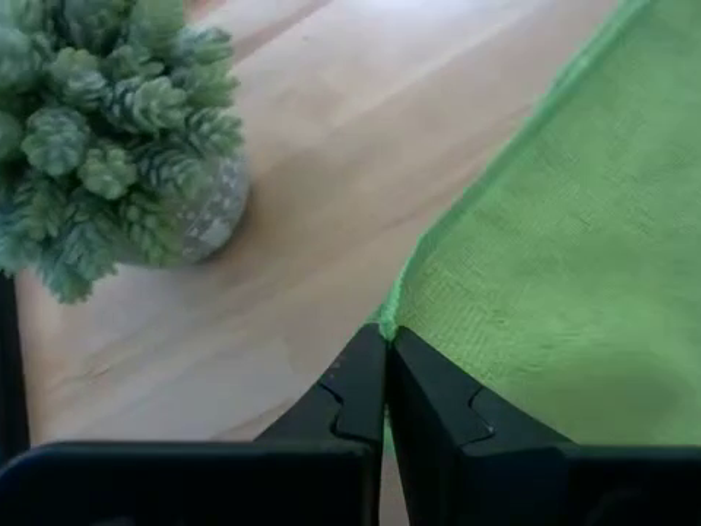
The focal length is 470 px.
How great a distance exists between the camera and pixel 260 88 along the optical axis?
0.960 feet

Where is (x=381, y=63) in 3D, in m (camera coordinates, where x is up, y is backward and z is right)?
(0.112, -0.265, 0.018)

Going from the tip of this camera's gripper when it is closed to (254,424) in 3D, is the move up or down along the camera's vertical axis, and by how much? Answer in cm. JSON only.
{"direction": "down", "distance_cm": 5.8}

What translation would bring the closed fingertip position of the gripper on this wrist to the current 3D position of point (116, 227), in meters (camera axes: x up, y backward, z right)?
(0.034, -0.074, -0.101)

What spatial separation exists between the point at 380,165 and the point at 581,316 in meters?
0.122

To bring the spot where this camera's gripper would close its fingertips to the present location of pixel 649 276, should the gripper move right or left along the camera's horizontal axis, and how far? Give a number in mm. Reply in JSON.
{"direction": "right", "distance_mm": 102}

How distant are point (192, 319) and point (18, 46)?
14.8 cm

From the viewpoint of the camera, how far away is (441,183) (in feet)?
0.756

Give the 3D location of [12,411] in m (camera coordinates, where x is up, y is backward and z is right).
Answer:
(-0.088, -0.275, -0.200)

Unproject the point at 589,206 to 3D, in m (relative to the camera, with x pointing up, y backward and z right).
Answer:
(0.022, -0.187, 0.095)

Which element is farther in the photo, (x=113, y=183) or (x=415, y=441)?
(x=113, y=183)

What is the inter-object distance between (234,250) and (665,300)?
0.202m

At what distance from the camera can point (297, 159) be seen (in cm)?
26.6

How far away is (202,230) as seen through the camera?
231 millimetres

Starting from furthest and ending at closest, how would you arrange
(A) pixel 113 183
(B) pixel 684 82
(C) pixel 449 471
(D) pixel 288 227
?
(D) pixel 288 227 → (B) pixel 684 82 → (A) pixel 113 183 → (C) pixel 449 471

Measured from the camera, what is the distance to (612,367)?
0.549 feet

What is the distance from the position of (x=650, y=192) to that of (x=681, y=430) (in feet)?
0.292

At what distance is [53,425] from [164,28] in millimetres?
228

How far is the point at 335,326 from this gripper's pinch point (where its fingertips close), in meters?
0.120

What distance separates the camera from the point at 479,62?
243 mm

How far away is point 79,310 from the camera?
29.1 centimetres

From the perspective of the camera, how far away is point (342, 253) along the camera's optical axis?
0.782 ft

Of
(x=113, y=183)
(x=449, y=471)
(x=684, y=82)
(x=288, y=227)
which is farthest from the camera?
(x=288, y=227)

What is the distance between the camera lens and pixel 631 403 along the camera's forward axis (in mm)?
163

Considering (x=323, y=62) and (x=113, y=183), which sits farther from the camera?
(x=323, y=62)

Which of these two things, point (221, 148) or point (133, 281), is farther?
point (133, 281)
